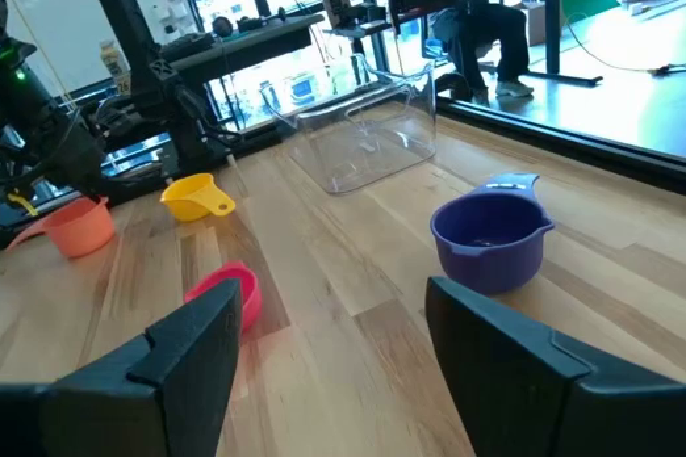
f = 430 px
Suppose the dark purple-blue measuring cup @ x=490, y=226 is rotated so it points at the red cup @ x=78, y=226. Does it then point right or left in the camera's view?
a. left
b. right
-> a
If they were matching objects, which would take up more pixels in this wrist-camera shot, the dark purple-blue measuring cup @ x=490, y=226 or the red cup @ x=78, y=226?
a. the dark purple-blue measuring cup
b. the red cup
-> a
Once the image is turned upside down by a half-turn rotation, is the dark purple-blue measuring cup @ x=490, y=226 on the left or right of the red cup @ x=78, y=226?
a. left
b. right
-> a
